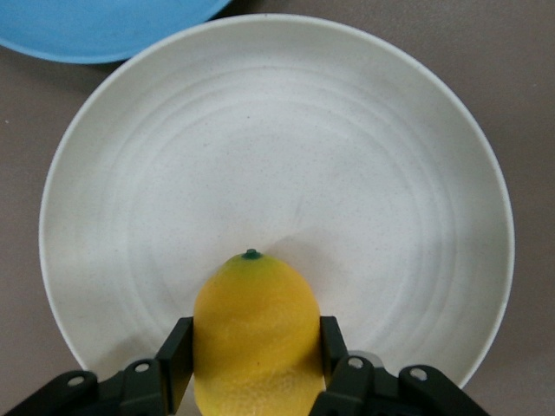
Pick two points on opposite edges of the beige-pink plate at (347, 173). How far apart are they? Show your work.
Real span ≈ 20.6 cm
Edge pixels: (43, 192), (510, 204)
Span in pixels = √((510 − 43)² + (204 − 192)²) = 467 px
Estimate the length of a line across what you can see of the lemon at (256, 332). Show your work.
Real span ≈ 5.4 cm
Edge pixels: (192, 332), (319, 332)
Span in pixels = 319 − 192 = 127 px
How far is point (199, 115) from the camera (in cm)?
16.1
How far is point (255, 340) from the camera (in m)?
0.128
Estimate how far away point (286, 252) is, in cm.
17.9
